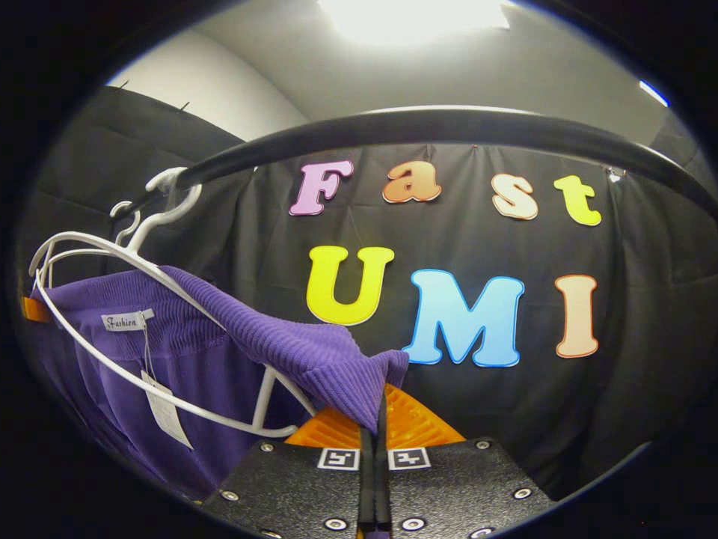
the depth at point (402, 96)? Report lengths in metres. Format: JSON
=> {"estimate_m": 1.665}
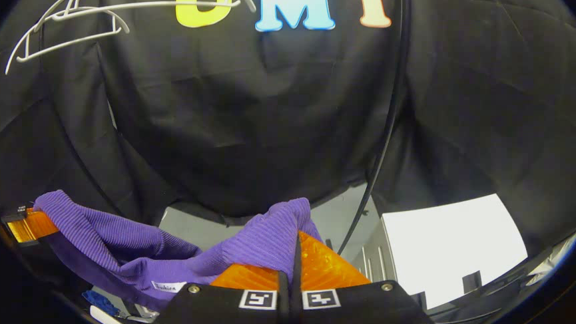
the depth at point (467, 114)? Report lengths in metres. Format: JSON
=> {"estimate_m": 0.565}
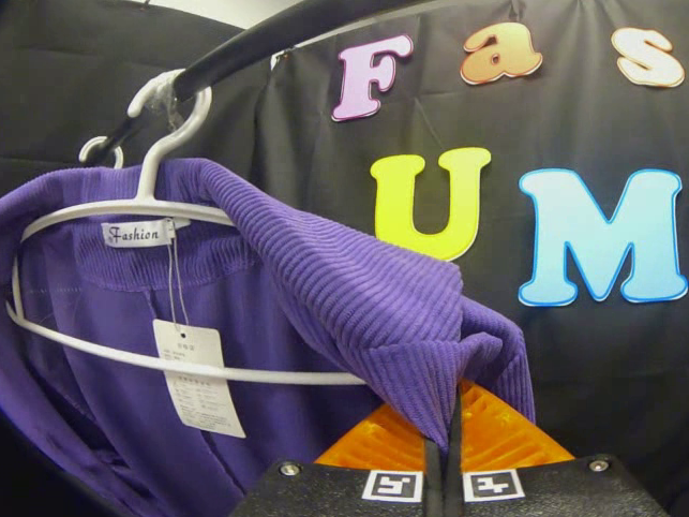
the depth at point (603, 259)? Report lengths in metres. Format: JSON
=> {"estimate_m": 0.502}
